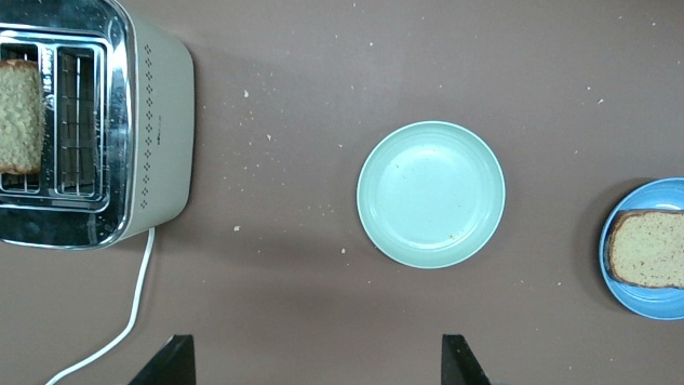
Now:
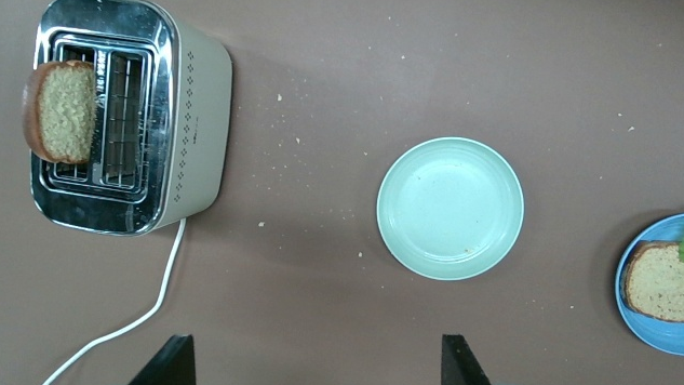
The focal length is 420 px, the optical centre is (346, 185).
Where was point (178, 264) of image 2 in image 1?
[150, 279]
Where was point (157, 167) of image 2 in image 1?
[119, 170]
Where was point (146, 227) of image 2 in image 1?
[111, 238]
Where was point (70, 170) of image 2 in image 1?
[19, 182]
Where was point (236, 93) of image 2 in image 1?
[199, 92]
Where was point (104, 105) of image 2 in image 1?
[53, 107]
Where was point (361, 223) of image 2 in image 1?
[341, 218]
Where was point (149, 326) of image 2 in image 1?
[123, 349]
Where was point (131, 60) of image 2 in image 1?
[81, 57]
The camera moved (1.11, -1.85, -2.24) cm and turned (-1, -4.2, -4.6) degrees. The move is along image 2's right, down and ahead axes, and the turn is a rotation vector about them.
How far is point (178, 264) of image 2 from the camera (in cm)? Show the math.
Same point in image 1: (150, 279)
Lens distortion: small
Corrected for the turn = (150, 279) rotated by (1, 4.2, 4.6) degrees = (181, 254)
Shift in y = 254 - 264 = -10 px
Pixels from centre = 254 - 185 = 69 px
Depth = (focal length * move down - pixels from centre * move ahead) / shift = (420 * (-1.85) - 69 * (-2.24)) / (-10) = (-777 - (-154.56)) / (-10) = -622.44 / (-10) = 62.2 cm
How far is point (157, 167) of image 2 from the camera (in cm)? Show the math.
Same point in image 1: (119, 170)
Lens distortion: small
Corrected for the turn = (119, 170) rotated by (1, 4.2, 4.6) degrees = (159, 147)
Shift in y = 147 - 167 = -20 px
Pixels from centre = 147 - 185 = -38 px
Depth = (focal length * move down - pixels from centre * move ahead) / shift = (420 * (-1.85) - (-38) * (-2.24)) / (-20) = (-777 - 85.12) / (-20) = -862.12 / (-20) = 43.1 cm
